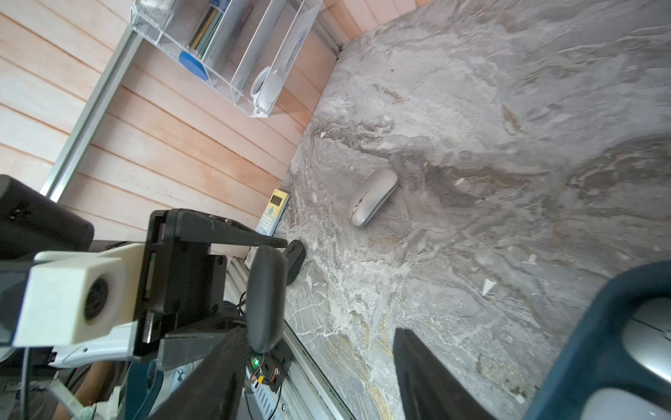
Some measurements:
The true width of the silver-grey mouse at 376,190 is 48 mm.
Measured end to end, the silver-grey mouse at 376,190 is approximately 109 mm.
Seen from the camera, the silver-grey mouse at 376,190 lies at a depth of 401 mm.
